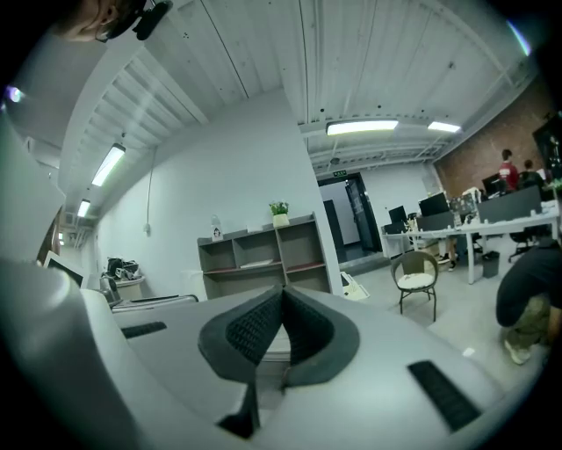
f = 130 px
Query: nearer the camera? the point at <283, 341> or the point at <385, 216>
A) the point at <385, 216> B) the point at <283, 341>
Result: B
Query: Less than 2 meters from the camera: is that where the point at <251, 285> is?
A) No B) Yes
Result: B
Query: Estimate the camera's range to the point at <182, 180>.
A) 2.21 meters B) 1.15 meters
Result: B
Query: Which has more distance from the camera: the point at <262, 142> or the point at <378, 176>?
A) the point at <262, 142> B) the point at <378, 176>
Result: B
